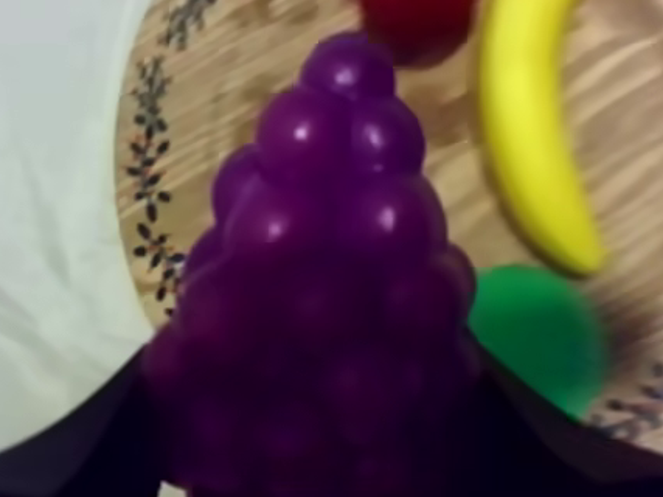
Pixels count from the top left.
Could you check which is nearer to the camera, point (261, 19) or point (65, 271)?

point (261, 19)

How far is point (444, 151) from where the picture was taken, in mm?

255

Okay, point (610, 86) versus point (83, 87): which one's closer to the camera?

point (610, 86)

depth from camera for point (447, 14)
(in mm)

218

